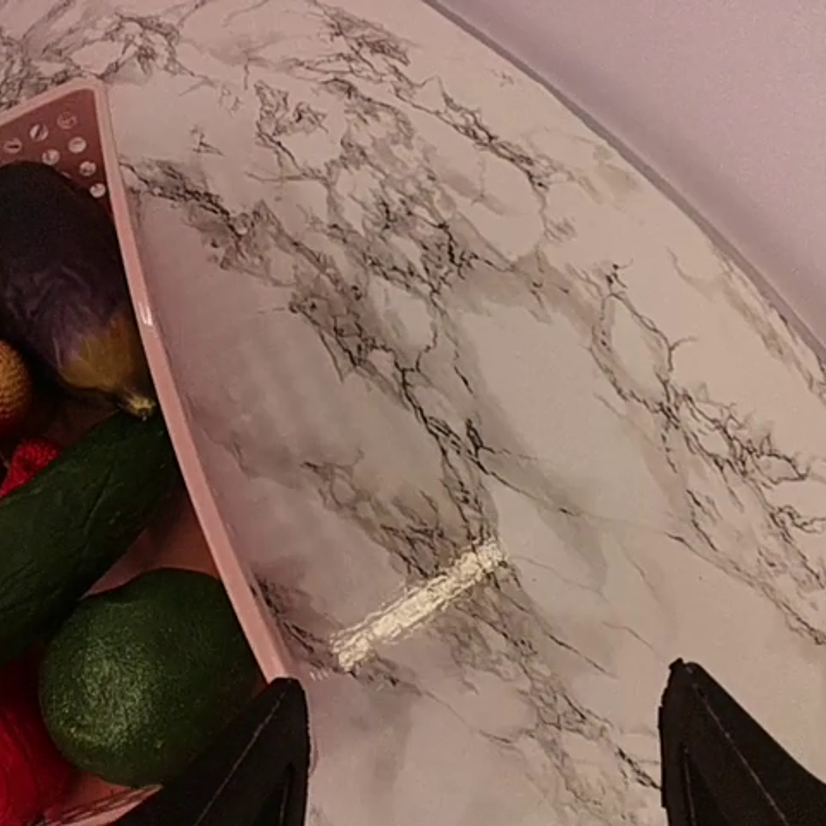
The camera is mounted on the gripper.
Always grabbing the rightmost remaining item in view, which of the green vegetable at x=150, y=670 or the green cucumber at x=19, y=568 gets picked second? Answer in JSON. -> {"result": "the green cucumber"}
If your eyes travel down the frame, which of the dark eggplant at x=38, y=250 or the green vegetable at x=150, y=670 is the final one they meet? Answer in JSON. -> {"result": "the green vegetable"}
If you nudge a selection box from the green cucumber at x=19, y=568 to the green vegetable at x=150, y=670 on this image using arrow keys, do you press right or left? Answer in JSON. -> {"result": "right"}
